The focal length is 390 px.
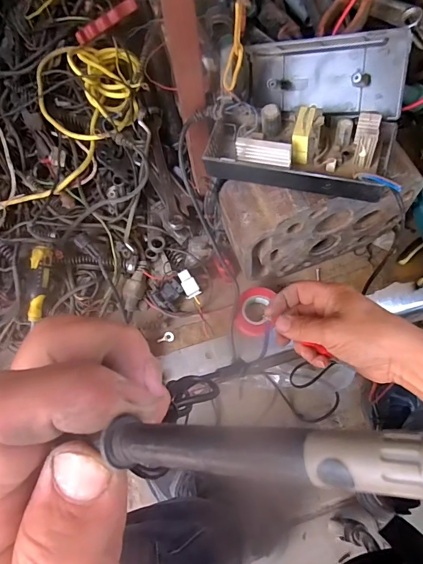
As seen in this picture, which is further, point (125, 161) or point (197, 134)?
point (125, 161)

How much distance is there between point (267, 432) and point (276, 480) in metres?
0.08

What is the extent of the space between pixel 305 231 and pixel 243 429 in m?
0.47

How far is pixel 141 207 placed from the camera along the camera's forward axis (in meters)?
0.55

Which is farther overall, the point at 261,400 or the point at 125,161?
the point at 261,400

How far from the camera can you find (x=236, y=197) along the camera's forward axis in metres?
0.41

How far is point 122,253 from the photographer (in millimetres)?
526

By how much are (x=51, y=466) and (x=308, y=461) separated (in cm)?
71.3

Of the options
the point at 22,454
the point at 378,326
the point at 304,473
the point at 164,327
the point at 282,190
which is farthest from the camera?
the point at 304,473

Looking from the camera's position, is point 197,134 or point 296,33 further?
point 296,33

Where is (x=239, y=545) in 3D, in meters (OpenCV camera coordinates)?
(0.048, 0.446, 0.653)

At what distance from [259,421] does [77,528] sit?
68.6 centimetres

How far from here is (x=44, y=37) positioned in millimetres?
625

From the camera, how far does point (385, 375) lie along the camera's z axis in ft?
1.06

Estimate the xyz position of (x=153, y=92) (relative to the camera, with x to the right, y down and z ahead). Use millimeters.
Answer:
(-83, -274, 574)

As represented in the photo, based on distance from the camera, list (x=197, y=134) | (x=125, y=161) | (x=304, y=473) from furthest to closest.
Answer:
(x=304, y=473) > (x=125, y=161) > (x=197, y=134)

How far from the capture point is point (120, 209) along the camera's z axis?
1.741 ft

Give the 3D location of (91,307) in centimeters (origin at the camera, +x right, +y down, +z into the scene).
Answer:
(-15.5, 3.3, 51.0)

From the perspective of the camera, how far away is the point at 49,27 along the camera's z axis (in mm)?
623

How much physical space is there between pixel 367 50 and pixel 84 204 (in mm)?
379

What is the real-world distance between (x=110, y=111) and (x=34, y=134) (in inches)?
4.84

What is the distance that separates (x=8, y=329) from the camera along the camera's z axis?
50.4 cm

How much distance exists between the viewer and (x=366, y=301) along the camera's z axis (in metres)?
0.34
